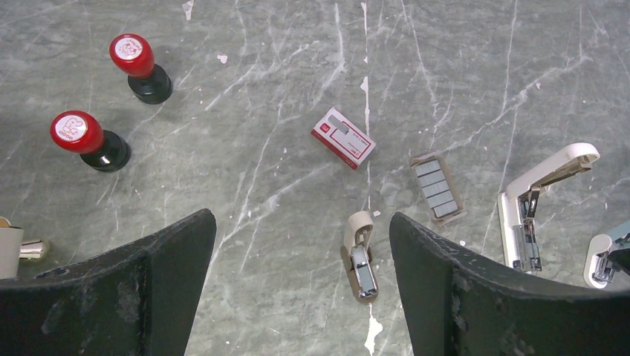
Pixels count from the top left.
Query: Range to the point at 351,144 in inches?
Result: Approximately 14.6 inches.
Query: Give me the range from the camera to the point at 365,310. Measure in inches.
Result: The depth is 13.7 inches.
Query: what's the real distance the point at 438,87 to the point at 223,245
Measure in inches.
Result: Somewhere around 13.3 inches.
Query: between the point at 223,245 and the point at 438,87 which is further from camera
Result: The point at 438,87 is more distant.
